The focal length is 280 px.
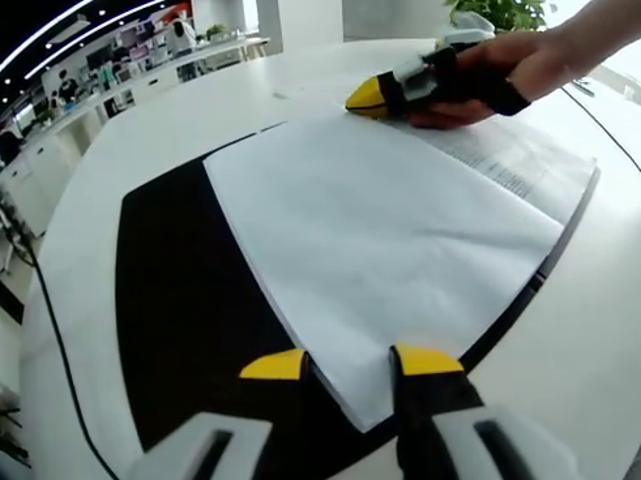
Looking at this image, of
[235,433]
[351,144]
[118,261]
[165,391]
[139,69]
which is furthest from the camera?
[139,69]

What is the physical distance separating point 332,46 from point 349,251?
3.267 ft

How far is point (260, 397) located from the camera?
0.260 ft

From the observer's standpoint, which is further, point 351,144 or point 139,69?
point 139,69

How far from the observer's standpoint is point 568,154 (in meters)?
0.201

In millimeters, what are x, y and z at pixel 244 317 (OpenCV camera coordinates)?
(-43, 44, 148)

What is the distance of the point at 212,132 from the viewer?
1.136 feet

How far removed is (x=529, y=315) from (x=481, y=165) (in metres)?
0.142

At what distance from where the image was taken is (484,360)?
4.37 inches

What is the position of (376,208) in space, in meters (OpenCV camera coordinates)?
(0.039, -0.023, 0.191)

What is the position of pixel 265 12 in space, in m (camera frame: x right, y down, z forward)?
(-0.653, -2.338, 2.100)

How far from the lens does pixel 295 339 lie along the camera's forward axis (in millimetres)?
135

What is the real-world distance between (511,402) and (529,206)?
146 millimetres

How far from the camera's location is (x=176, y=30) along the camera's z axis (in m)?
2.853

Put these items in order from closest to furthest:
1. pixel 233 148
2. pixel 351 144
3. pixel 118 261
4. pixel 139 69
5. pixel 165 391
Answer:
pixel 165 391 < pixel 118 261 < pixel 351 144 < pixel 233 148 < pixel 139 69

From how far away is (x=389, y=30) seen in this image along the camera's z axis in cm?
241.1

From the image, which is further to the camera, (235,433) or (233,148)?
(233,148)

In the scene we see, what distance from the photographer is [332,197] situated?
206mm

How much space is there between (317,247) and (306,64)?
2.086ft

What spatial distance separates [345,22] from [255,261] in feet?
12.699

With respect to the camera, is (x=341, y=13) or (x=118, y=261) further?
(x=341, y=13)

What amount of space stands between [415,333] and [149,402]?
15.3 centimetres

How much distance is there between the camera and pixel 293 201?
21.0 cm
